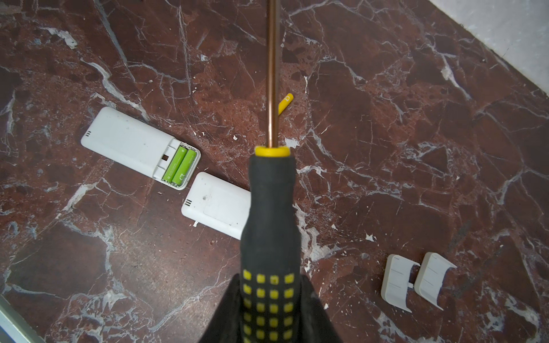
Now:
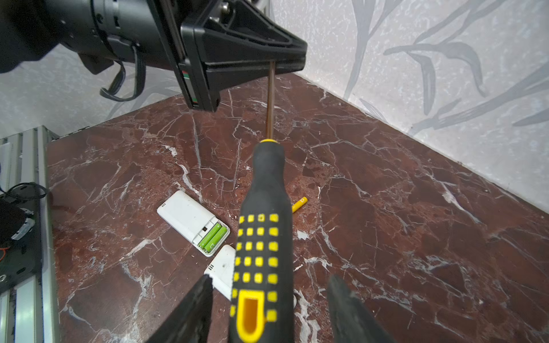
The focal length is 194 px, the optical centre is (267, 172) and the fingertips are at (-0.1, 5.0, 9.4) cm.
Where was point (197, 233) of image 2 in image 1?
[155, 164]
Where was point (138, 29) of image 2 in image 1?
out of view
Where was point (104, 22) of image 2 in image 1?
out of view
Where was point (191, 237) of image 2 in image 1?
[149, 171]
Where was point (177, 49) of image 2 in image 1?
out of view
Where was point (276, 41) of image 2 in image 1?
out of view
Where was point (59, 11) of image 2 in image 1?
out of view
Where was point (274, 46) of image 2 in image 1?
out of view
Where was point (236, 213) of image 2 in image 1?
[203, 129]
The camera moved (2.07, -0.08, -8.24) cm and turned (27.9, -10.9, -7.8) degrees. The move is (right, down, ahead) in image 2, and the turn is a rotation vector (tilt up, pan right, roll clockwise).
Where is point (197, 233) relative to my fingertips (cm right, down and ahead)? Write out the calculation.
Match in image 1: (155, 164)
Lens distortion: small, but non-square pixels can throw off triangulation
Depth ~ 31.4 cm
Right of the camera ~ -11.4 cm
Down from the camera ~ 9.1 cm
From the fingertips = (right, down, depth) - fingertips = (-11.4, 9.1, 31.4) - (-0.1, 5.0, 9.4) = (-11.3, 4.1, 22.0) cm
Between the fingers? no
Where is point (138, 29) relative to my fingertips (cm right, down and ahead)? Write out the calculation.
Match in image 1: out of view, so can't triangulate
Depth ~ 13.8 cm
Right of the camera ~ -9.2 cm
Down from the camera ~ -9.6 cm
From the fingertips = (right, down, depth) - fingertips = (-9.2, -9.6, 13.8) - (-0.1, 5.0, 9.4) = (-9.1, -14.6, 4.4) cm
Between the fingers? no
